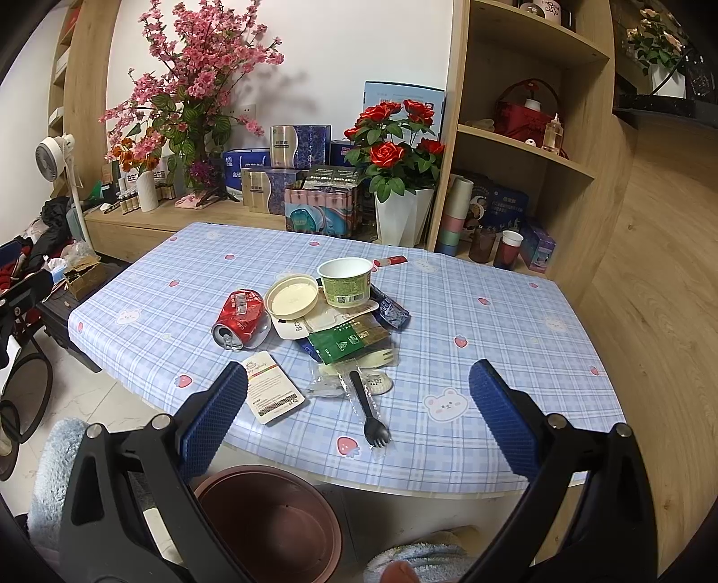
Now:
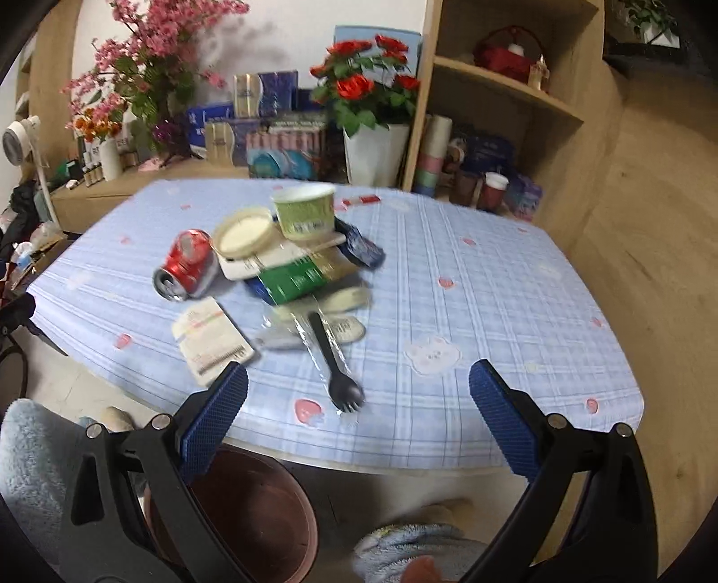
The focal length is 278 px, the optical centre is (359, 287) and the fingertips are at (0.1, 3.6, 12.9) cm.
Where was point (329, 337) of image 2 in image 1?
[365, 390]
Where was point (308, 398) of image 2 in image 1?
[347, 436]
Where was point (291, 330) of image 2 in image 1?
[335, 384]
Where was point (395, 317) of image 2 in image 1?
[417, 372]
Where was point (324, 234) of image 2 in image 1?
[361, 303]
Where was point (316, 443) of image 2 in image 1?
[353, 469]
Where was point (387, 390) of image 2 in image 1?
[408, 431]
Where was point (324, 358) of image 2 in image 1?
[361, 406]
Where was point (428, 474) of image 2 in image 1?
[436, 496]
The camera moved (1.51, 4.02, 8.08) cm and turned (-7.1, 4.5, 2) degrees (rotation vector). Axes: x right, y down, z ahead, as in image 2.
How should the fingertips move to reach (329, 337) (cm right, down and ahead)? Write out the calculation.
Match in image 1: (365, 390)
Lens distortion: too large to triangulate
Estimated depth ≈ 28.1 cm
Right of the camera = (x - centre x) × depth / focal length = (329 - 359) × 28.1 / 278 = -3.0 cm
Down from the camera = (y - centre y) × depth / focal length = (337 - 287) × 28.1 / 278 = 5.1 cm
Offset = (right, down, depth) - fingertips = (-3.0, 5.1, 28.1) - (0.1, 3.6, 12.9) = (-3.1, 1.5, 15.2) cm
Between the fingers? no
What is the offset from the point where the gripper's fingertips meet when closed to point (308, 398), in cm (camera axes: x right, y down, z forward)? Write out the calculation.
Match in image 1: (347, 436)
Lens distortion: too large to triangulate
Estimated depth ≈ 25.1 cm
Right of the camera ≈ -5.0 cm
Down from the camera ≈ 10.7 cm
Offset = (right, down, depth) - fingertips = (-5.0, 10.7, 25.1) - (0.1, 3.6, 12.9) = (-5.1, 7.1, 12.2) cm
Between the fingers? no
